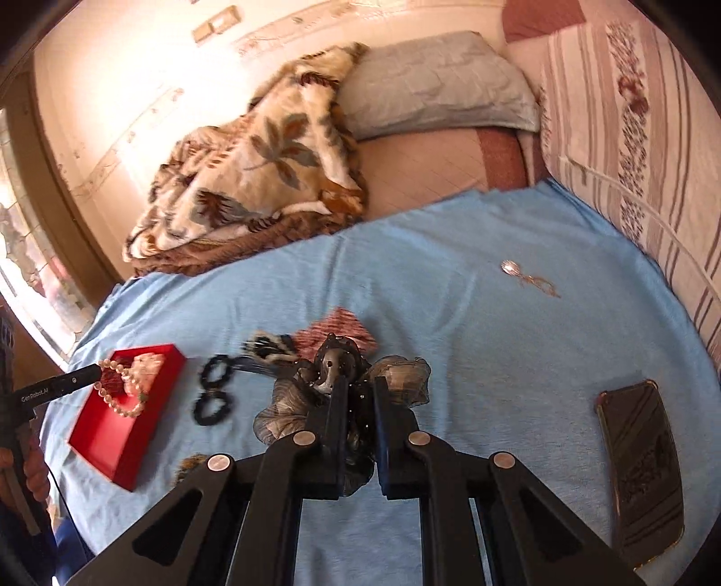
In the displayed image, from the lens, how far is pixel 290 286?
0.421 m

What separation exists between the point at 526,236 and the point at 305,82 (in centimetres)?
46.5

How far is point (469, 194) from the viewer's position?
0.470 m

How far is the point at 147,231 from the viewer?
64.7 centimetres

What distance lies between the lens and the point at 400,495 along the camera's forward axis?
6.1cm

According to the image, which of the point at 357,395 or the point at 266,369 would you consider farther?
the point at 266,369

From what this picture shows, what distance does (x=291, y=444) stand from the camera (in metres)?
0.069

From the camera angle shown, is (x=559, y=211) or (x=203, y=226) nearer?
(x=559, y=211)

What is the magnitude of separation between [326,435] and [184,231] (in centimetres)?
63.0

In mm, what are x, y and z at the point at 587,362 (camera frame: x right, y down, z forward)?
(211, 47, 183)

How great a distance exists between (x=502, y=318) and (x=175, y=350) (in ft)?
1.443

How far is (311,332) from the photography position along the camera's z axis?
11.53 inches

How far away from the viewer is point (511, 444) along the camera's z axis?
0.167m

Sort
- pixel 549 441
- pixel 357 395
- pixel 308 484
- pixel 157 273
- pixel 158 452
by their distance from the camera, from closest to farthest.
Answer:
pixel 308 484 < pixel 357 395 < pixel 549 441 < pixel 158 452 < pixel 157 273

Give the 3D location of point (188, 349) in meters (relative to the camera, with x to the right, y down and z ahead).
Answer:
(-0.274, 0.062, 0.390)

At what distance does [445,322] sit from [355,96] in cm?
42.3

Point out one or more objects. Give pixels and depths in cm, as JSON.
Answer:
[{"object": "sheer grey-and-black ruffled hair bow", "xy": [315, 397], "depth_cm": 11.9}]

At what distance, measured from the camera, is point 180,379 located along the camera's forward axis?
0.343 meters
